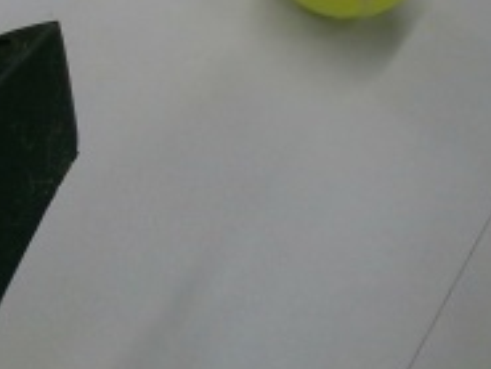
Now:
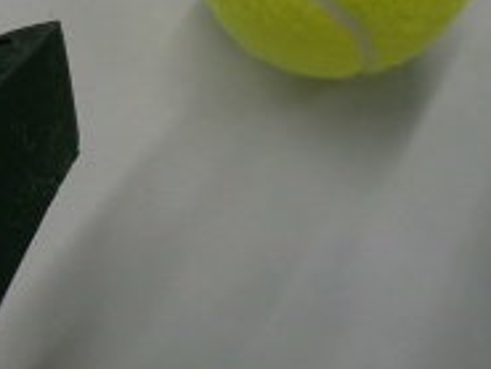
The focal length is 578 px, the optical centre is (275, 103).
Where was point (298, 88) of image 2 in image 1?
[325, 28]
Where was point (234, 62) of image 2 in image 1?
[287, 11]
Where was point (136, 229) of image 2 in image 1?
[236, 90]
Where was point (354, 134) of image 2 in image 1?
[357, 53]
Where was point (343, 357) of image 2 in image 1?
[350, 159]
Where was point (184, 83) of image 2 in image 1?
[259, 20]
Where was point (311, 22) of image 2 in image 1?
out of view
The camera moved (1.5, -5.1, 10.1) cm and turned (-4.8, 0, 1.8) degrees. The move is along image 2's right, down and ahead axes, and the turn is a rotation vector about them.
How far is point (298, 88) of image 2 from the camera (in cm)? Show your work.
Same point in image 1: (325, 28)
Lens distortion: small
With the camera's turn undone = (325, 28) rotated by (4.8, 0, -1.8) degrees = (323, -23)
Disparity in y = -23 − 88 = -111 px
Pixels from centre = -23 − 103 = -126 px
Depth = (focal length × move down − pixels from centre × move ahead) ÷ disparity = (578 × (-5.1) − (-126) × 10.1) ÷ (-111) = (-2947.8 − (-1272.6)) ÷ (-111) = -1675.2 ÷ (-111) = 15.1 cm
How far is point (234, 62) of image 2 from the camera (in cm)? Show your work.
Same point in image 1: (287, 11)
Lens distortion: small
With the camera's turn undone = (287, 11) rotated by (4.8, 0, -1.8) degrees = (283, -40)
Disparity in y = -40 − 62 = -102 px
Pixels from centre = -40 − 103 = -143 px
Depth = (focal length × move down − pixels from centre × move ahead) ÷ disparity = (578 × (-5.1) − (-143) × 10.1) ÷ (-102) = (-2947.8 − (-1444.3)) ÷ (-102) = -1503.5 ÷ (-102) = 14.7 cm
